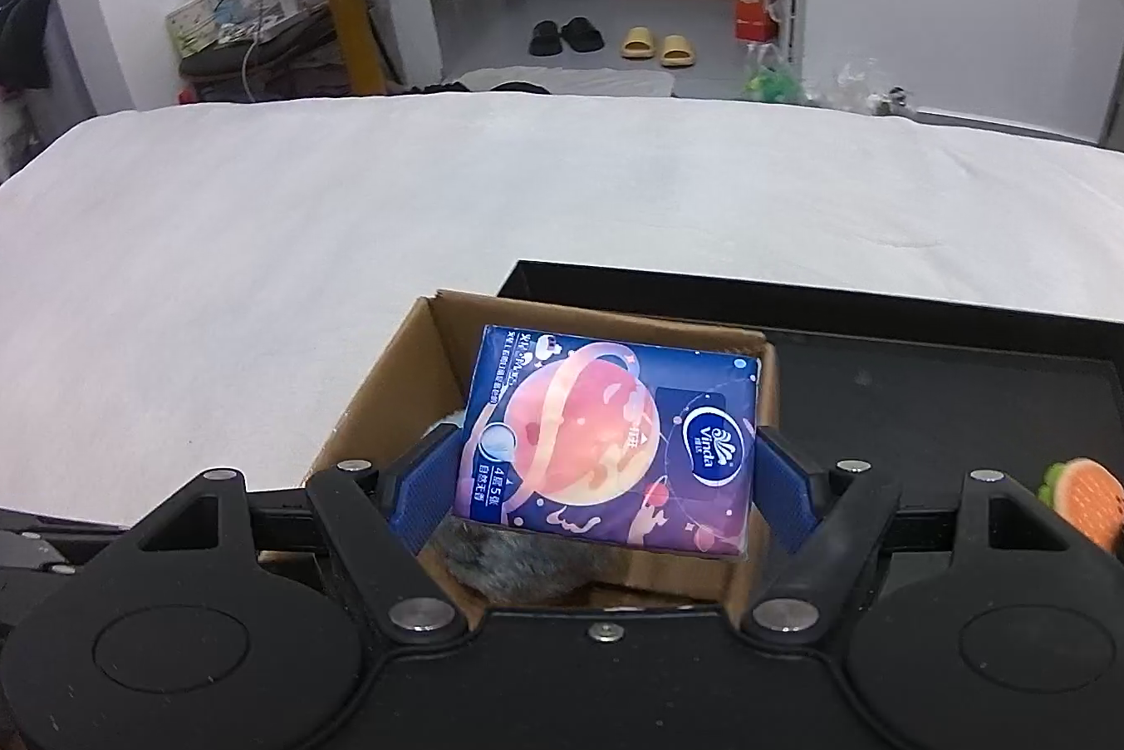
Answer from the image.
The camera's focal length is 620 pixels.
Input: If the orange plush burger toy at (1085,494) stays put and the purple tissue pack at (628,445) is nudged so they separate, which way is the purple tissue pack at (628,445) nudged, right or left, as the camera sees it?
Output: left
Input: If this photo were turned upside down, would the orange plush burger toy at (1085,494) show up to the left or right of the purple tissue pack at (628,445)?
Output: left
Input: To bring the camera into contact with one of the orange plush burger toy at (1085,494) or the purple tissue pack at (628,445), which needs more travel?
Output: the orange plush burger toy
Input: Moving sideways, through which edge could the black tray at (932,392) leave the frame after the shorter trip: right or left?
Output: right
